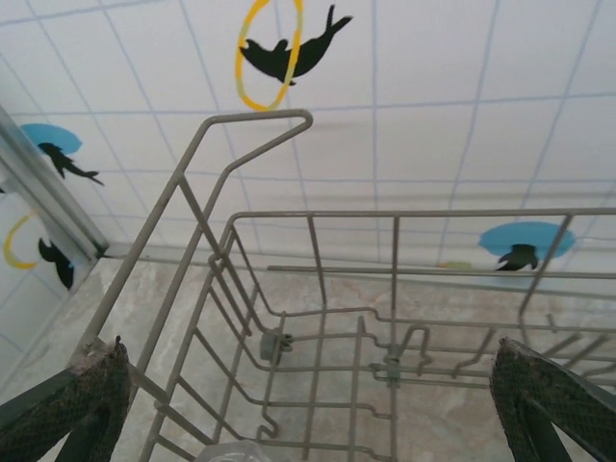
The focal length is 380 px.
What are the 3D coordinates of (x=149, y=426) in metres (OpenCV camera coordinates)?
(-0.147, 0.181, 0.349)

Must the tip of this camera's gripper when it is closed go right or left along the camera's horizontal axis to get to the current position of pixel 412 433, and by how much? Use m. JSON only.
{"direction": "right", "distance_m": 0.087}

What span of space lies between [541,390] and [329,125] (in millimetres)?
298

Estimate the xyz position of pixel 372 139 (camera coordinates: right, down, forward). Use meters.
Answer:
(0.059, -0.085, 0.344)

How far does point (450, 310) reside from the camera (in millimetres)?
385

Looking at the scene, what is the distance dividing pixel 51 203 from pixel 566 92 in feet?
1.832

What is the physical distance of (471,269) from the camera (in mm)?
437

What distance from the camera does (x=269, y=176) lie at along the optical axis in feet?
1.319

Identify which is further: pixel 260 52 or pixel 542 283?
pixel 542 283

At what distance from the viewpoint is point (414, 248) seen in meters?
0.436

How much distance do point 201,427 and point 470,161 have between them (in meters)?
0.344

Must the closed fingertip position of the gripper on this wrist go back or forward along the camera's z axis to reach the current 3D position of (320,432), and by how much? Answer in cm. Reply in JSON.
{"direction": "forward", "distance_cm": 22.8}

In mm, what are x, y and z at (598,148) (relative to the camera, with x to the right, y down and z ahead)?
(238, -69, 305)

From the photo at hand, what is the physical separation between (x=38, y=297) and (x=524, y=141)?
23.18 inches

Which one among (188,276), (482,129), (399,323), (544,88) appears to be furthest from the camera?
(188,276)

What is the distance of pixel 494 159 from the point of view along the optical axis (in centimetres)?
33.3

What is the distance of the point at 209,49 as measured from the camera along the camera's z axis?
0.312 m

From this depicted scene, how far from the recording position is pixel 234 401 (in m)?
0.354

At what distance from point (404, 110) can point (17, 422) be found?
317 mm

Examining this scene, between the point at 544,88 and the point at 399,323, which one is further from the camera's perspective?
the point at 399,323

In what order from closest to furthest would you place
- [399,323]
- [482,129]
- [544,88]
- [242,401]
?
[544,88], [482,129], [242,401], [399,323]

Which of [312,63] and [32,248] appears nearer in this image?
[312,63]

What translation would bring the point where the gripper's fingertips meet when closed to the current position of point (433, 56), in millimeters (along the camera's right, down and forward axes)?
(94, -165, 185)

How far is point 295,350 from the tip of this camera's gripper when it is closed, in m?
0.297

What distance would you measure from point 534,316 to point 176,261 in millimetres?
423

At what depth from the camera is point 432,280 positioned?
426 mm

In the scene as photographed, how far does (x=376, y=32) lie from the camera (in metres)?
0.277
